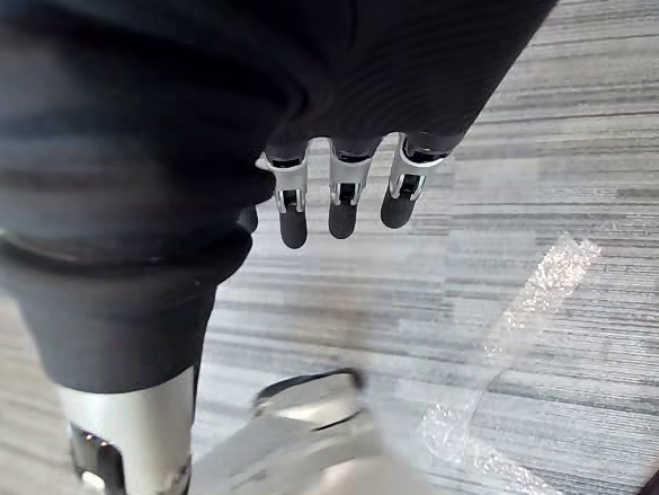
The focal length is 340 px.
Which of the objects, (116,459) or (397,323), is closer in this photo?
(116,459)

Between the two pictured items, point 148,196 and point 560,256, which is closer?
point 148,196

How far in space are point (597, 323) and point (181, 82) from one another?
0.590 meters

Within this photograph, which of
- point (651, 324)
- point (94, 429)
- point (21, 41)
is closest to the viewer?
point (21, 41)

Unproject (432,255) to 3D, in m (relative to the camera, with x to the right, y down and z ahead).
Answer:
(0.157, 0.013, 0.533)

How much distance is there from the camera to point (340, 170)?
0.503 feet

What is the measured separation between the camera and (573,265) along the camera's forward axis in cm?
49.2

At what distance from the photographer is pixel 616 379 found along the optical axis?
0.460 meters

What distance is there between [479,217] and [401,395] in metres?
0.290

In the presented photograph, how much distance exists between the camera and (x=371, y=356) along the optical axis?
0.518 metres

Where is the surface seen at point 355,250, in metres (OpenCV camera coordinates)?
(0.042, 0.006, 0.560)

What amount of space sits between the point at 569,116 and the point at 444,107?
1.867ft

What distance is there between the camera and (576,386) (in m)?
0.468

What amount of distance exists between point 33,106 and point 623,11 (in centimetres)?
76.3

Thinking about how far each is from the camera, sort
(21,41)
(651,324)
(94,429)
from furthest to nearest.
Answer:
(651,324) > (94,429) > (21,41)

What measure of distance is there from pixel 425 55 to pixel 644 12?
715 millimetres

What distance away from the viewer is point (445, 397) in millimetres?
491

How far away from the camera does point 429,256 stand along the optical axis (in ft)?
1.752

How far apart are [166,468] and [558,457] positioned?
1.883 ft

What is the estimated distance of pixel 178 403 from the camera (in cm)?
6.5

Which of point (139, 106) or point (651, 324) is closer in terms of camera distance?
point (139, 106)

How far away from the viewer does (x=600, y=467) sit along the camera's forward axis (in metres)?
0.447

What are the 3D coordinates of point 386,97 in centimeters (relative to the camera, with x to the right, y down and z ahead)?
(1.2, -3.1, 7.4)
